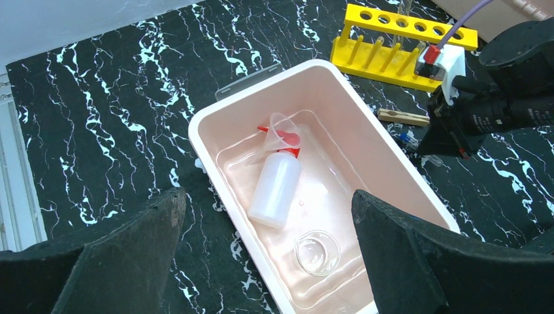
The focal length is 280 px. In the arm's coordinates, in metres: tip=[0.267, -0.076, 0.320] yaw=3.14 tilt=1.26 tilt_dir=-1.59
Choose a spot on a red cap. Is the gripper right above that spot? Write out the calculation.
Red cap: at (291, 137)
Spot straight below the gripper: (258, 242)
Gap right in the image ~ 0.048 m
Gap up in the image ~ 0.156 m
Image right, in the arm's axes = (cos(yaw), sin(yaw)) = (cos(3.14), sin(3.14)) = (-1.000, 0.002)
Image up, in the arm's axes = (-sin(yaw), cos(yaw)) = (-0.002, -1.000)
Move = gap right * image right + gap up * image up = 0.048 * (-1.000, 0.002) + 0.156 * (-0.002, -1.000) = (-0.048, -0.156) m
Goal = tip + move = (0.267, -0.076) + (-0.048, -0.156) = (0.219, -0.232) m
Length of the move = sqrt((-0.048)**2 + (-0.156)**2) = 0.163 m
Lined up (within 0.02 m)? 0.163 >= 0.02, so no
